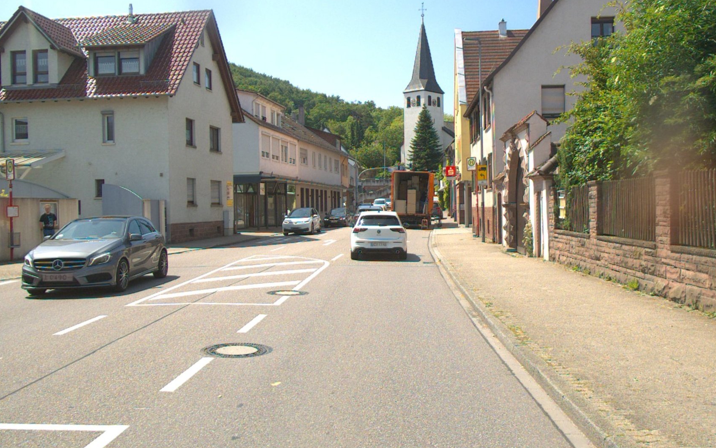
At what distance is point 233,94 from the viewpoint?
40.7 meters

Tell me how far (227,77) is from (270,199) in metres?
15.5

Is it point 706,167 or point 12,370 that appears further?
point 706,167

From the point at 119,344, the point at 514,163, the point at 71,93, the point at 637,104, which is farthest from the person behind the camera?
the point at 71,93

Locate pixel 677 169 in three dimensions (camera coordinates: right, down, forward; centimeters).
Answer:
(470, -76, 989)

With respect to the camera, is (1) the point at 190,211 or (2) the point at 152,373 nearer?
(2) the point at 152,373

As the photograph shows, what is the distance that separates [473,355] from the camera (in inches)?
287

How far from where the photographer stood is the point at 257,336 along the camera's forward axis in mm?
8462

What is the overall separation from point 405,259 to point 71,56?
2258 centimetres

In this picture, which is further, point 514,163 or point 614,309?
point 514,163

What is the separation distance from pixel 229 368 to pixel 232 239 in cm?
3062

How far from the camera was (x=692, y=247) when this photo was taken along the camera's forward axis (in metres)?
9.27

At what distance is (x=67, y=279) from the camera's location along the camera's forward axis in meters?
13.2

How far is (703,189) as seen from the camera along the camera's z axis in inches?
362

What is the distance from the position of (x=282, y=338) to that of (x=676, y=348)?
4.40 meters

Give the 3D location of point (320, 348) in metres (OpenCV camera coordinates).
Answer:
(-0.41, 1.32, 7.70)

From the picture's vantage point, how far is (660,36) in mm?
10813

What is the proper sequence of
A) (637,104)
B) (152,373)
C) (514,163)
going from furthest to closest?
(514,163) > (637,104) > (152,373)

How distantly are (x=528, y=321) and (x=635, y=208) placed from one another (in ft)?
13.9

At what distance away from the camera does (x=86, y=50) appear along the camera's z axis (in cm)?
3368

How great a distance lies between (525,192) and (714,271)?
41.6 feet

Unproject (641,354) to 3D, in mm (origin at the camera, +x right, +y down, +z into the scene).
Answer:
(2822, 1236, 6738)

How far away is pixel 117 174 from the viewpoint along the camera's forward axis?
3340cm
